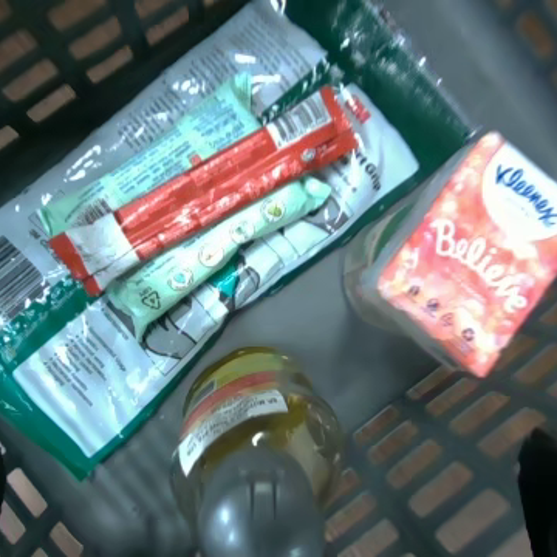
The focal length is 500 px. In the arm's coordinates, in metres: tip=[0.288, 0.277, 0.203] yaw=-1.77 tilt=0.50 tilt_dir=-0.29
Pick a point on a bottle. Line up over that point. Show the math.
Bottle: pixel (257, 455)
Going straight down, the gripper lands at: (252, 398)
Offset right in the picture ≈ 0.001 m
Offset up in the picture ≈ -0.010 m
Picture right, in the arm's axes = (cos(yaw), sin(yaw)) = (cos(-1.77), sin(-1.77)) = (-0.198, -0.980)
Picture up, in the arm's axes = (-sin(yaw), cos(yaw)) = (0.980, -0.198)
Move = offset right * picture right + offset up * picture up = 0.001 * (-0.198, -0.980) + (-0.010) * (0.980, -0.198) = (-0.010, 0.001) m
New position = tip + move = (0.288, 0.277) + (-0.010, 0.001) = (0.278, 0.278) m
Distance to move = sqrt((-0.010)^2 + 0.001^2) = 0.010 m
Lined up to begin with (within 0.02 m)? 0.010 < 0.02, so yes
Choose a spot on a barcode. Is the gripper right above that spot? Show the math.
Barcode: pixel (3, 277)
Going straight down, the gripper lands at: (252, 398)
Offset right in the picture ≈ -0.123 m
Offset up in the picture ≈ 0.039 m
Picture right, in the arm's axes = (cos(yaw), sin(yaw)) = (cos(-1.77), sin(-1.77)) = (-0.198, -0.980)
Picture up, in the arm's axes = (-sin(yaw), cos(yaw)) = (0.980, -0.198)
Move = offset right * picture right + offset up * picture up = -0.123 * (-0.198, -0.980) + 0.039 * (0.980, -0.198) = (0.063, 0.113) m
New position = tip + move = (0.288, 0.277) + (0.063, 0.113) = (0.351, 0.390) m
Distance to move = sqrt(0.063^2 + 0.113^2) = 0.129 m
Lined up (within 0.02 m)? 0.129 >= 0.02, so no
